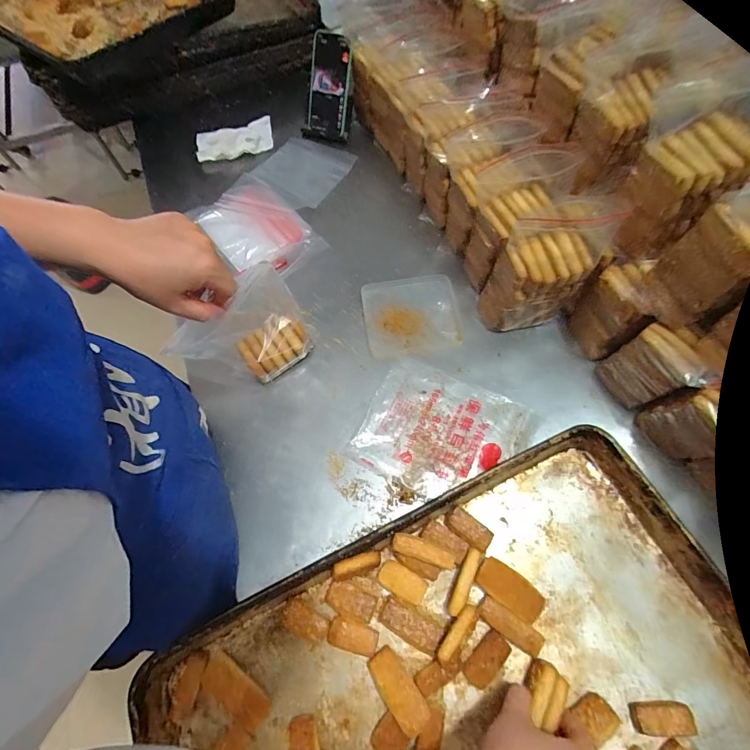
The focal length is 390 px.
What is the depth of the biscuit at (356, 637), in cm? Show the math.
Edges: (328, 629), (377, 645)
Real size ≈ 5.7 cm
Size in pixels = sqrt((377 - 328)^2 + (645 - 629)^2) = 52 px
Distance from the camera = focal length * real size / size in pixels = 390 * 5.7 / 52 = 42.8 cm
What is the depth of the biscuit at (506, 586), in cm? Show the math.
Edges: (479, 567), (541, 613)
Real size ≈ 8.7 cm
Size in pixels = sqrt((541 - 479)^2 + (613 - 567)^2) = 77 px
Distance from the camera = focal length * real size / size in pixels = 390 * 8.7 / 77 = 44.1 cm
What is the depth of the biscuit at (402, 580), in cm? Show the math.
Edges: (379, 568), (424, 597)
Real size ≈ 6.1 cm
Size in pixels = sqrt((424 - 379)^2 + (597 - 568)^2) = 54 px
Distance from the camera = focal length * real size / size in pixels = 390 * 6.1 / 54 = 44.1 cm
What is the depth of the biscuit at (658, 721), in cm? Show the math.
Edges: (631, 719), (694, 719)
Real size ≈ 6.3 cm
Size in pixels = 694 - 631 = 63 px
Distance from the camera = focal length * real size / size in pixels = 390 * 6.3 / 63 = 39.0 cm
